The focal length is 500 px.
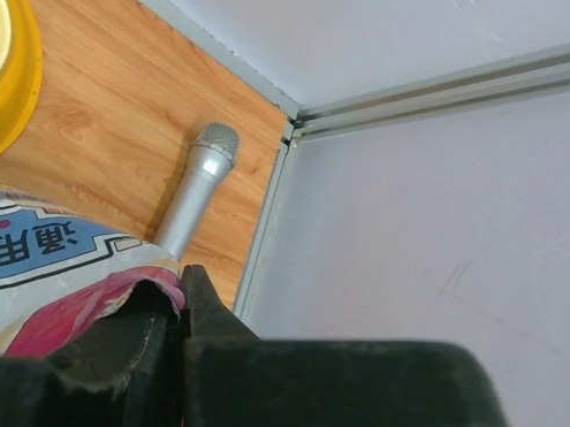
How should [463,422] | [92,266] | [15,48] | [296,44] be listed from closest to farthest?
[463,422]
[92,266]
[15,48]
[296,44]

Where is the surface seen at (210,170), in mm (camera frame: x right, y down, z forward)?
(-75, -42, 482)

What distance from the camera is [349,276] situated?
548 mm

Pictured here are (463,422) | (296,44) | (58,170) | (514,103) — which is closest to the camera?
(463,422)

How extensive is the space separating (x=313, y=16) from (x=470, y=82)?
16.7 centimetres

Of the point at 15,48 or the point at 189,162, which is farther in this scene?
the point at 189,162

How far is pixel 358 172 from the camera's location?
0.598m

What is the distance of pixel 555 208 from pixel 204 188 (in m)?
0.301

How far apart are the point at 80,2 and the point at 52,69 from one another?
0.072 metres

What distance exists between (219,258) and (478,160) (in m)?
0.274

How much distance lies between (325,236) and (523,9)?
28.8cm

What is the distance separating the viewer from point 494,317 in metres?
0.443

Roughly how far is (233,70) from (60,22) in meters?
0.217

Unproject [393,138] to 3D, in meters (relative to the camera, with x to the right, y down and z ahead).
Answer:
(0.119, -0.085, 0.585)

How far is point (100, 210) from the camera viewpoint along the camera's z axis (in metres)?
0.433

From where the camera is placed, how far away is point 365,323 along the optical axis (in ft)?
1.687

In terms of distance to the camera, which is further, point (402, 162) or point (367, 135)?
point (367, 135)

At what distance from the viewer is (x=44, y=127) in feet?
1.299

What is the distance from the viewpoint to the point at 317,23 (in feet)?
1.656

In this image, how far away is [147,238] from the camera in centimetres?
47.1

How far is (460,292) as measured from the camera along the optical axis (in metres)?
0.468

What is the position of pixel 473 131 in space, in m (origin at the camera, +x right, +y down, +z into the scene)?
(0.182, -0.081, 0.522)

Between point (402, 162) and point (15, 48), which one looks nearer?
point (15, 48)
